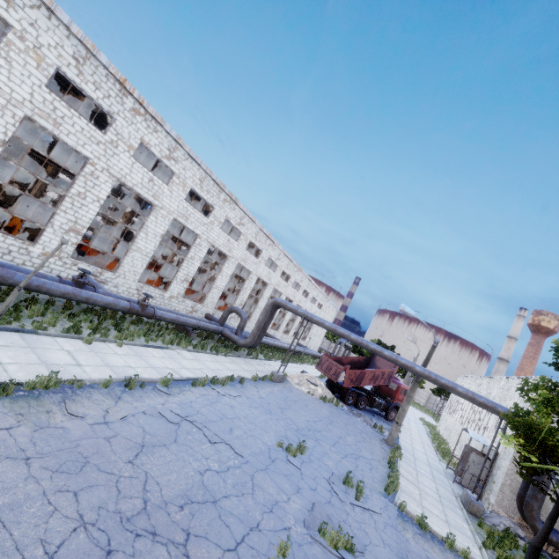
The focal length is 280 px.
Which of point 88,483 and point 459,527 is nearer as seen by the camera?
point 88,483

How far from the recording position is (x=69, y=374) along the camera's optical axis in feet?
27.0

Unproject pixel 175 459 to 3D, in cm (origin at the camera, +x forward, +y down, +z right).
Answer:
(697, 445, -257)

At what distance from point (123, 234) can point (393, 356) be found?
23.4 metres

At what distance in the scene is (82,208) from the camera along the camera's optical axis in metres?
15.1

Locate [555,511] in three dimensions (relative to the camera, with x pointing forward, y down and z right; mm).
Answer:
(10100, 8290, 9900)

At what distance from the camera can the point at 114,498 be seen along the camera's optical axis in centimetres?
516

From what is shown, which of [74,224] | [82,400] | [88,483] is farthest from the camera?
[74,224]

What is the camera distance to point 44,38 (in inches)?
460

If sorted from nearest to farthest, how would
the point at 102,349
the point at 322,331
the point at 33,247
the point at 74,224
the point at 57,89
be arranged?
the point at 102,349
the point at 33,247
the point at 74,224
the point at 57,89
the point at 322,331

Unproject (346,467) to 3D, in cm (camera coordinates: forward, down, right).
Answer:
(1167, 775, 276)

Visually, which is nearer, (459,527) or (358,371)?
(459,527)

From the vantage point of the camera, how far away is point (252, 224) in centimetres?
2746

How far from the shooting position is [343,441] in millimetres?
14616

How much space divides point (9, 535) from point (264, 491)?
5344 mm

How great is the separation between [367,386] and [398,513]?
136ft

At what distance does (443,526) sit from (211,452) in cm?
975

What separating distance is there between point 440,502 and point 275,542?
11.4m

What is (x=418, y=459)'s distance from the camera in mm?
18718

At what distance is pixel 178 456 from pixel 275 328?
1403 inches

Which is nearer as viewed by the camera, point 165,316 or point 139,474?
point 139,474

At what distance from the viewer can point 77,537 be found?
425 centimetres

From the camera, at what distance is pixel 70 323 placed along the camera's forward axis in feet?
38.8
